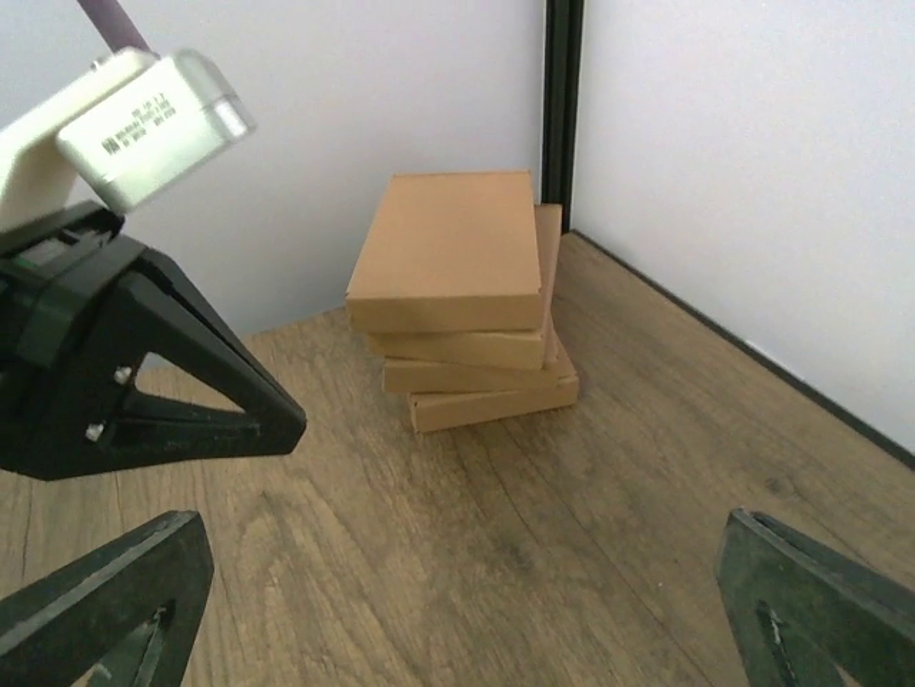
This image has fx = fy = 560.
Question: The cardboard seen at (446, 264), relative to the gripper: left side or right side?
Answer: From what I can see, left.

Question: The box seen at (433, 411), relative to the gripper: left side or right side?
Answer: From what I can see, left.

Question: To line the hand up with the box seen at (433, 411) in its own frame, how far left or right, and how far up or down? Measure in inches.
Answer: The in-plane displacement from the gripper axis to the box seen at (433, 411) amounts to 0.9 inches left and 6.4 inches down.

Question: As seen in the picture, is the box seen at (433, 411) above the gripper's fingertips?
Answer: Yes.

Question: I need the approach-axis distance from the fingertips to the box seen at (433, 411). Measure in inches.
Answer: Something like 11.9 inches.

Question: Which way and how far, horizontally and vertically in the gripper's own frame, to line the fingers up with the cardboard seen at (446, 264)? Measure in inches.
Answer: Move the gripper 0.5 inches left and 1.8 inches down.

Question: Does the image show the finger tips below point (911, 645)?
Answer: No.

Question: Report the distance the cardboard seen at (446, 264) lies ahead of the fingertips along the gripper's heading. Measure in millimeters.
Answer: 313 millimeters ahead.

